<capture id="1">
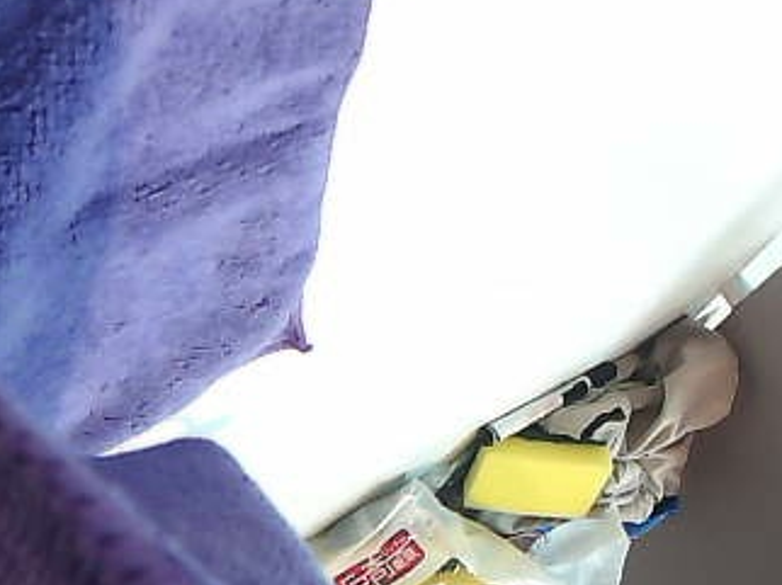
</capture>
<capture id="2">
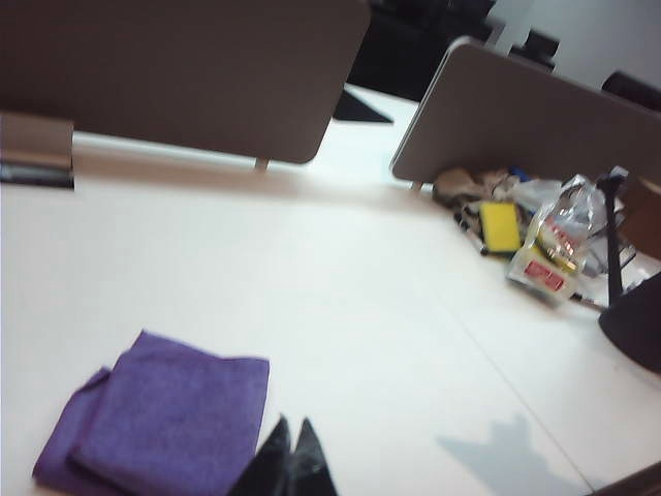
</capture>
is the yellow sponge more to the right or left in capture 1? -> right
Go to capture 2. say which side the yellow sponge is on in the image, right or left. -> right
